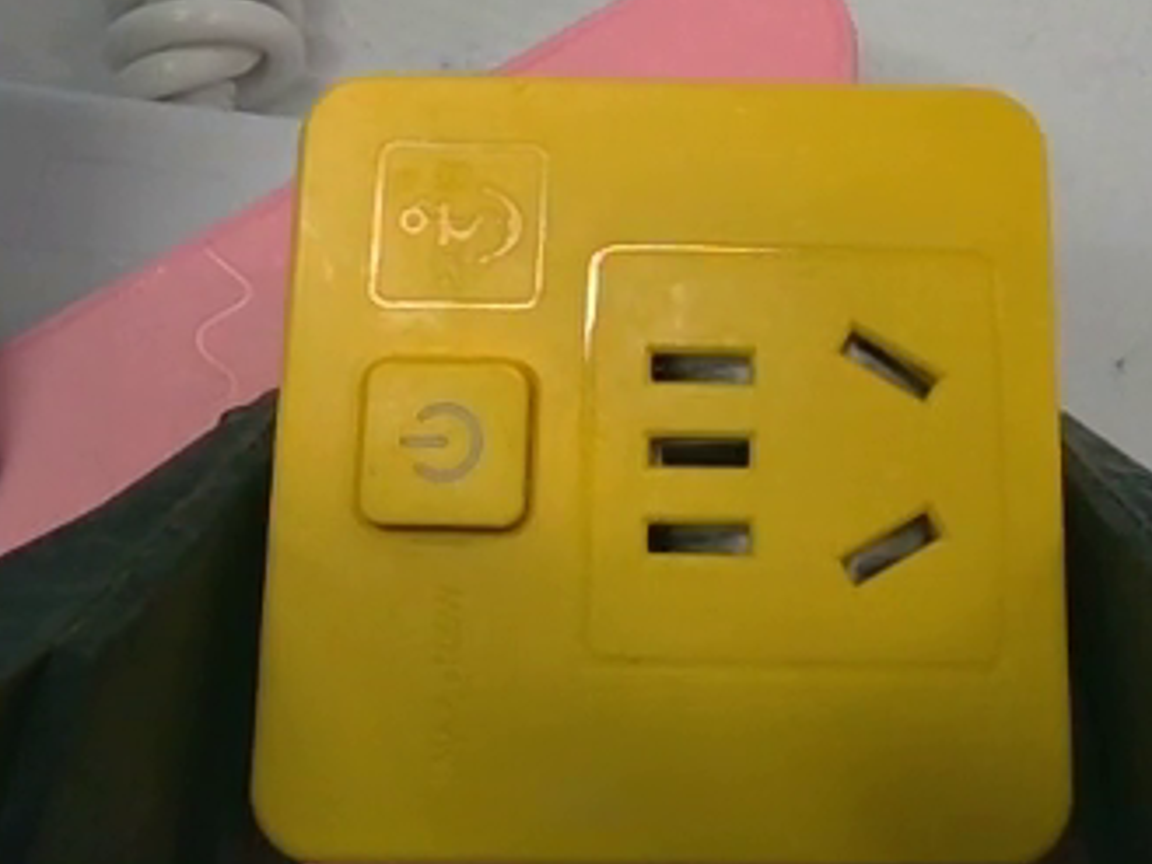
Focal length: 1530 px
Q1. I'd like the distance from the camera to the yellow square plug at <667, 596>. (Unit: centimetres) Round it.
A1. 11 cm

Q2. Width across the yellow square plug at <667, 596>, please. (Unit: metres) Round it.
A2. 0.06 m

